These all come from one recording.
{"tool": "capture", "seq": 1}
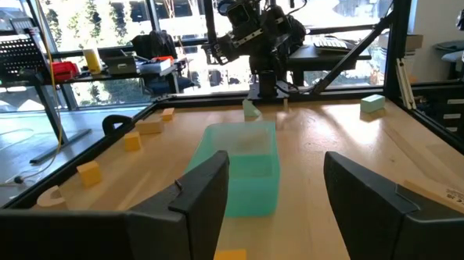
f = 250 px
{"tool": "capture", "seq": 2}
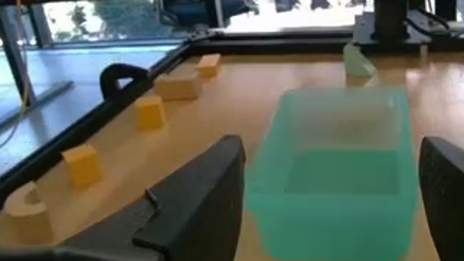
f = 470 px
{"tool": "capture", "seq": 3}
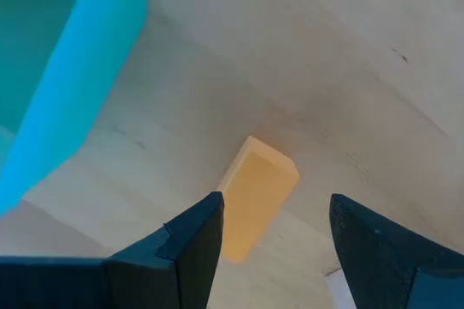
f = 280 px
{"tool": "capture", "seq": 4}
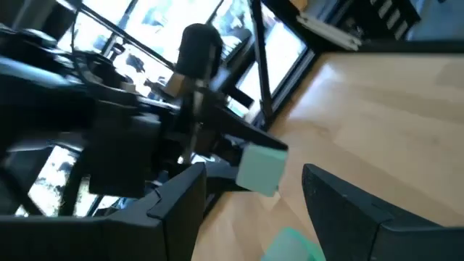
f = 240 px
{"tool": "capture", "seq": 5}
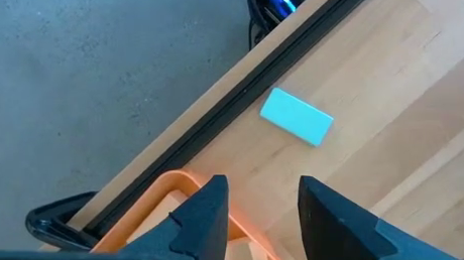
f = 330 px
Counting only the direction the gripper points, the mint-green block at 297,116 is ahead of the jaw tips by 18.9 cm.
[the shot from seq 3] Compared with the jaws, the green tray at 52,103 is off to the left.
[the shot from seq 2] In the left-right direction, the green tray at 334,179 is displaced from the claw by 3.5 cm right.
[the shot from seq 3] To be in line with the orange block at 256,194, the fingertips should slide 0.8 cm left.
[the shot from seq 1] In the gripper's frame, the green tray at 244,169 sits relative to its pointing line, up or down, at 18.0 cm down.
